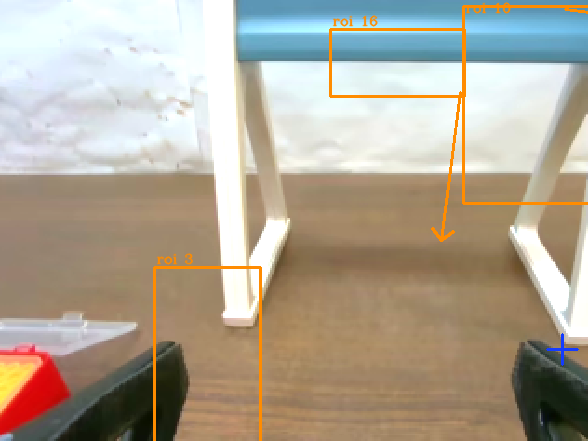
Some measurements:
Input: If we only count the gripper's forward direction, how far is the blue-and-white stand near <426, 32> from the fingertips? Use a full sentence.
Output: The fingertips would come level with the blue-and-white stand near <426, 32> after a forward move of 22.4 cm.
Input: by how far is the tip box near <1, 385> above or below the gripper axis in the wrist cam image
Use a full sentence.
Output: In the end effector frame, the vertical misalignment between the approach axis and the tip box near <1, 385> is 11.6 cm down.
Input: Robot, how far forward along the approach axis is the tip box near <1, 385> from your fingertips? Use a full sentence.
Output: Ignoring sideways offset, the tip box near <1, 385> is ahead of the fingertips along the gripper's axis by 8.0 cm.
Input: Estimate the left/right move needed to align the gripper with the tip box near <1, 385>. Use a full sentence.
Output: I need to move sideways to line up with the tip box near <1, 385>, and the move is 20.0 cm left.
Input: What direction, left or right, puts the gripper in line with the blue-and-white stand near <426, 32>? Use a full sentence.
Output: For alignment with the blue-and-white stand near <426, 32>, the direction of travel is right.
